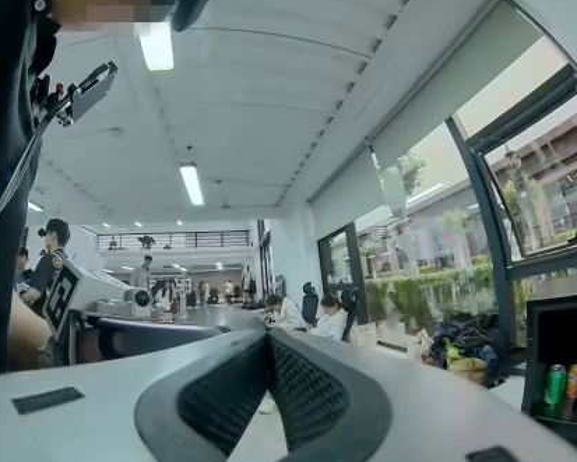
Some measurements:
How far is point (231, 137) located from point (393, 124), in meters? 1.664 m
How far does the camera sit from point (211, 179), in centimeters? 292.1 cm
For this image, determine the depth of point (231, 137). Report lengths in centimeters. 217.1 cm
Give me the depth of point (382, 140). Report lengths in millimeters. 1874 mm
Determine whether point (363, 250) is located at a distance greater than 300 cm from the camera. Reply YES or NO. NO
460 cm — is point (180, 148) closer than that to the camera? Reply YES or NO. YES
